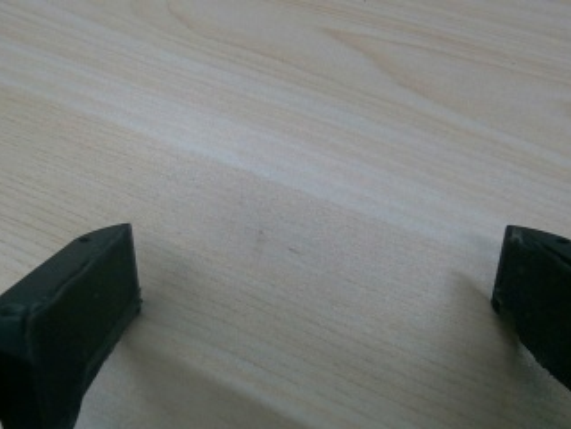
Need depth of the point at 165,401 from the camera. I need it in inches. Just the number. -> 3.5
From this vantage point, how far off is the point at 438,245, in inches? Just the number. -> 4.2
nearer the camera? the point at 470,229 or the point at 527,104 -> point at 470,229
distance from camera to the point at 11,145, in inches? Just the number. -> 4.8
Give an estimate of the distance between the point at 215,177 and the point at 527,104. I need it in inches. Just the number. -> 4.2
